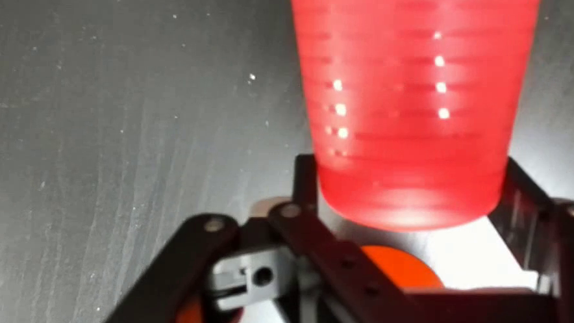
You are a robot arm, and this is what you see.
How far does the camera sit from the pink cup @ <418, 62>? 11.0 cm.
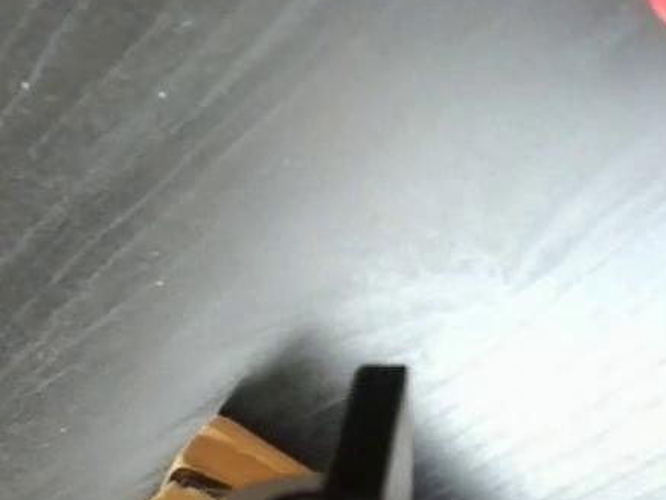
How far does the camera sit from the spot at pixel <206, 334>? 29.4 cm.
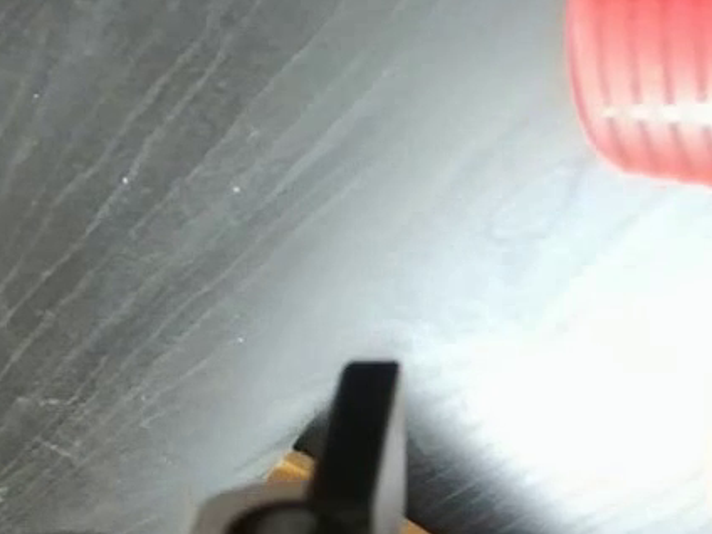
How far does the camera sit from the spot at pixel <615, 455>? 33.5 cm.
